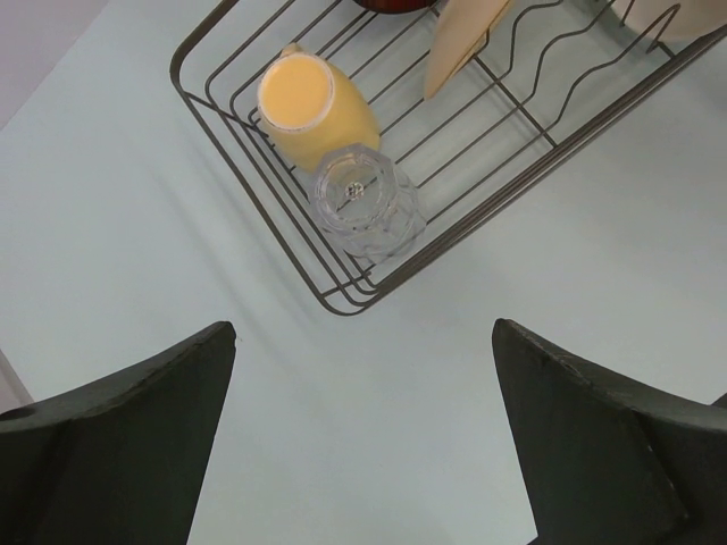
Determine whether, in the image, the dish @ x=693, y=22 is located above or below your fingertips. Above.
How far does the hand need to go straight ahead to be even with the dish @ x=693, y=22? 24.2 cm.
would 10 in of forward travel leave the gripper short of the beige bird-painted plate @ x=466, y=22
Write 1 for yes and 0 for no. 0
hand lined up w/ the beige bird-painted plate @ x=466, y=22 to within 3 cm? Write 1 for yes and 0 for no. 0
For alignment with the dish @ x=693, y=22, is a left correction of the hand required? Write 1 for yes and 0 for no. 0
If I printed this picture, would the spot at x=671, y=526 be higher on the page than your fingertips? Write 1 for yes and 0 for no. 0.
